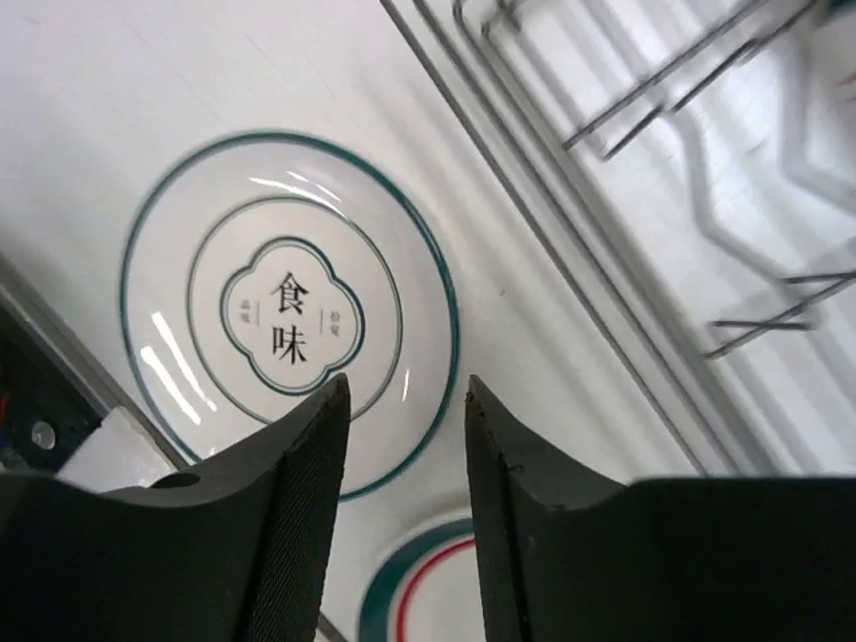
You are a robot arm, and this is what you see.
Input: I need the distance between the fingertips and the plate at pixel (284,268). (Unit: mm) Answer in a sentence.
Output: I estimate 168 mm.
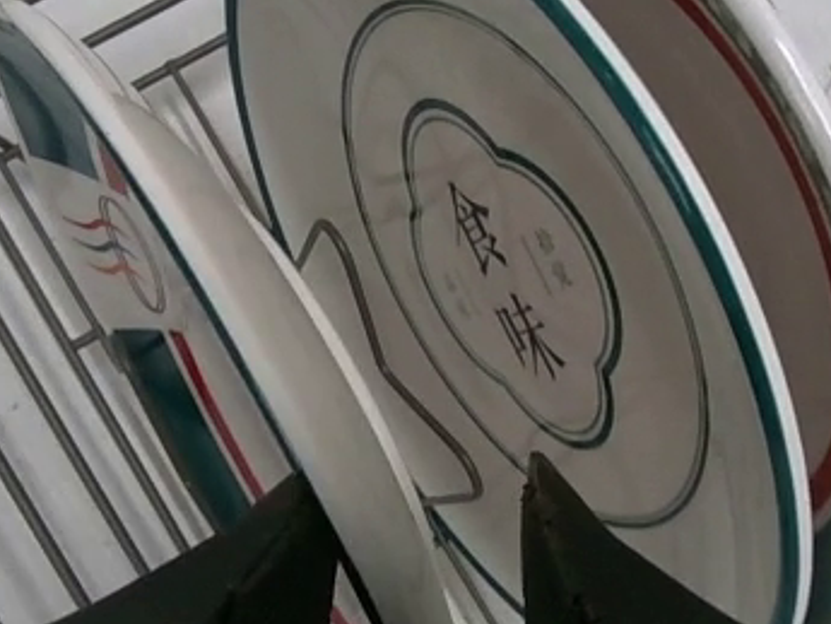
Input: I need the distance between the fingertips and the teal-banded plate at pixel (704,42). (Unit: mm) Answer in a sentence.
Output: I estimate 83 mm.
